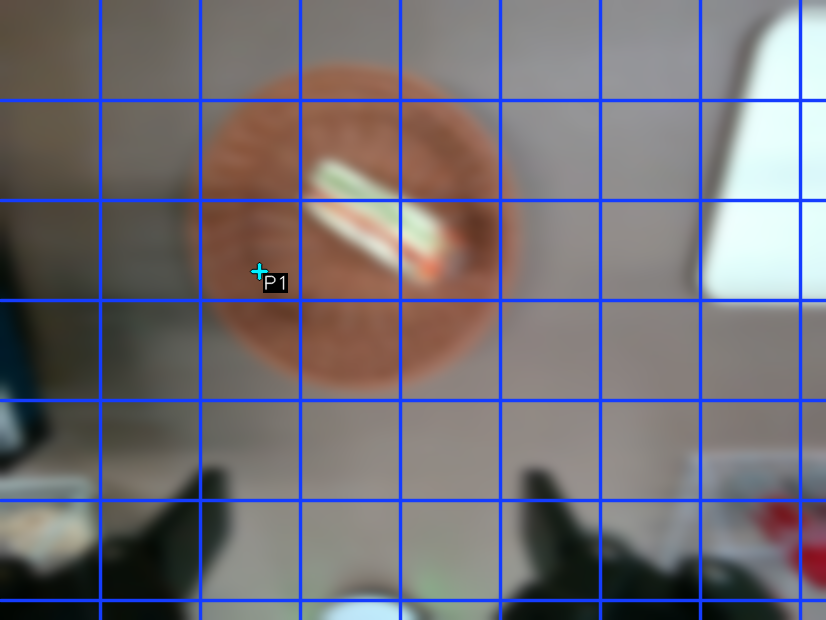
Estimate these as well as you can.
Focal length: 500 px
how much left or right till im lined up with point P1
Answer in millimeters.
Left: 142 millimetres.
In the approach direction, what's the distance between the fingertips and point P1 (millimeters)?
Roughly 345 millimetres.
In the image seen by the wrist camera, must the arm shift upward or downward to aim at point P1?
Up.
